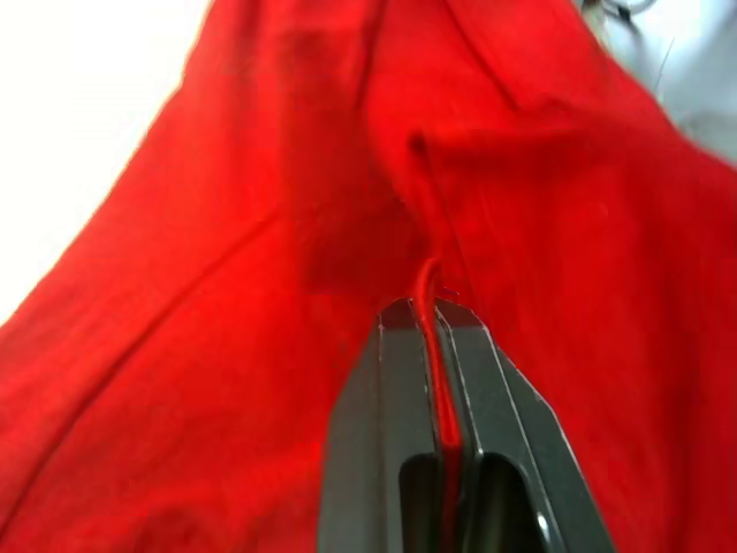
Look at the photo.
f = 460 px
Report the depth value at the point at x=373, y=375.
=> 2.7 in
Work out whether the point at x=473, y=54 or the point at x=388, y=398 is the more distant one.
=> the point at x=473, y=54
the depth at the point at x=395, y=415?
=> 2.4 in
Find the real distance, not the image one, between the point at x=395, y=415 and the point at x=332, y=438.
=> 0.4 in
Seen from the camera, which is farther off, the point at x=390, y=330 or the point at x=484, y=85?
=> the point at x=484, y=85
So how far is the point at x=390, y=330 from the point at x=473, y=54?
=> 5.2 in
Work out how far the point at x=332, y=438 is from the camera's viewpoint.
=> 2.4 in
